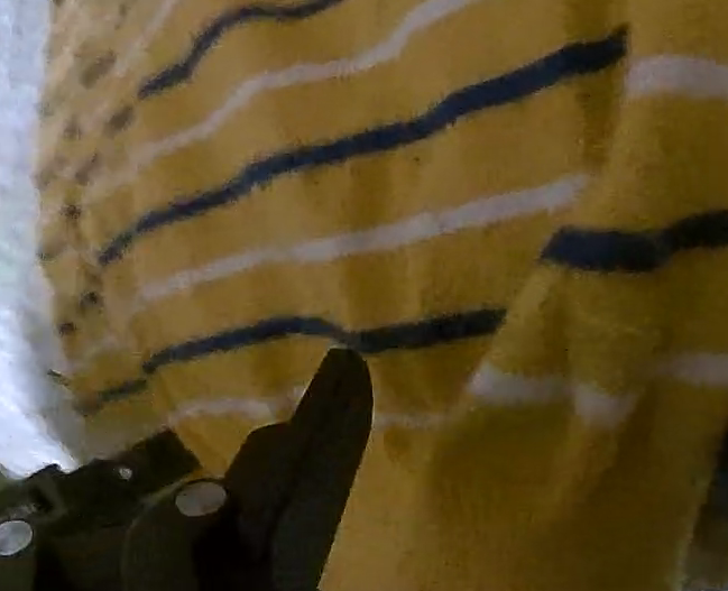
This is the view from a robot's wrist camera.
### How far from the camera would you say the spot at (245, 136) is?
Approx. 7.1 in.

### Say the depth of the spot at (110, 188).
Approx. 10.2 in.

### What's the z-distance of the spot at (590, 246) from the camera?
Approx. 3.7 in.

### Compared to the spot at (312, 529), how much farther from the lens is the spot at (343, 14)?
Approx. 2.3 in.

